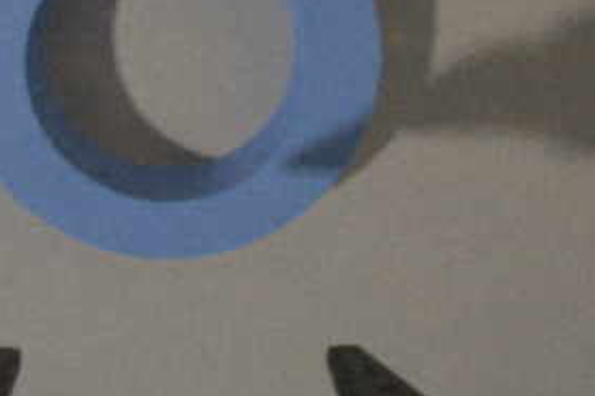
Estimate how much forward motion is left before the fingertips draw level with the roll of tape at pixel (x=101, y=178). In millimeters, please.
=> About 72 mm.
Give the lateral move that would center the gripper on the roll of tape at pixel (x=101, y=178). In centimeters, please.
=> Roughly 2.2 cm left.
